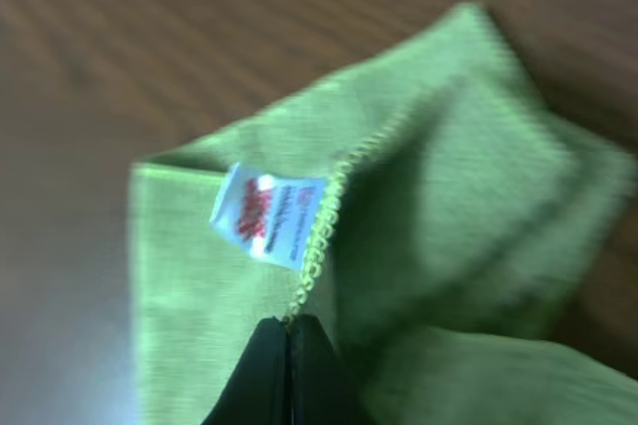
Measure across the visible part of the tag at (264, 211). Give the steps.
True size ≈ 3.1 cm
Edges: (251, 256), (275, 177)
Apparent size = √((275 - 251)² + (256 - 177)²) = 83 px
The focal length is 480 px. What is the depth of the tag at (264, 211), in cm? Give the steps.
Distance from the camera = focal length · true size / apparent size = 480 · 3.1 / 83 = 17.9 cm
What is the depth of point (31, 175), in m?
0.232
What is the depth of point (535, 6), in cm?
16.3
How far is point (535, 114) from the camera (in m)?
0.154
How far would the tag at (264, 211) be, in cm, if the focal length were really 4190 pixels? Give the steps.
Distance from the camera = focal length · true size / apparent size = 4190 · 3.1 / 83 = 156.5 cm
